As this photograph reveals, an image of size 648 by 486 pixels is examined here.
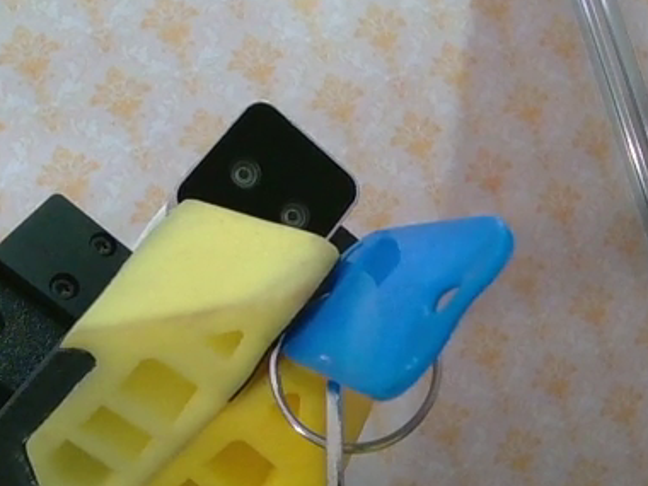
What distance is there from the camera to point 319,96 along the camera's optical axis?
2.358 feet

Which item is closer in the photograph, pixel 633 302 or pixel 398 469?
pixel 398 469

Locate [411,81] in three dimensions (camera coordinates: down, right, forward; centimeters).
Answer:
(-17.7, 9.7, 74.1)

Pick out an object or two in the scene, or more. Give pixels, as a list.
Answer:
- thin metal blade (333, 464)

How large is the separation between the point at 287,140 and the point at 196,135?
51.6 cm

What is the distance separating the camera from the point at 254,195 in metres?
0.189

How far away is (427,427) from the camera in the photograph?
0.709 metres

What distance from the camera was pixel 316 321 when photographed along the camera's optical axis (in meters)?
0.090

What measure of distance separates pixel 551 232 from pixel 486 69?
0.657 feet

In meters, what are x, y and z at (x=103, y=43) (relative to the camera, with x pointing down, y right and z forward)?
(-0.198, -0.220, 0.680)

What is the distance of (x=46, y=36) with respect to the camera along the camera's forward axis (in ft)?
2.197

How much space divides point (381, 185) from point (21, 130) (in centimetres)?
36.4

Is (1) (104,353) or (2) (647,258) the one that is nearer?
(1) (104,353)

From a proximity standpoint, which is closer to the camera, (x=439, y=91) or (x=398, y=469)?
(x=398, y=469)

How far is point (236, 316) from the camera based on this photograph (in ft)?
0.306

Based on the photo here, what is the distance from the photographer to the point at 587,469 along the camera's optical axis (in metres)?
0.742

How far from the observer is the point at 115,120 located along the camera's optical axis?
0.675m

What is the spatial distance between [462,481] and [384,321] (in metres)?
0.705
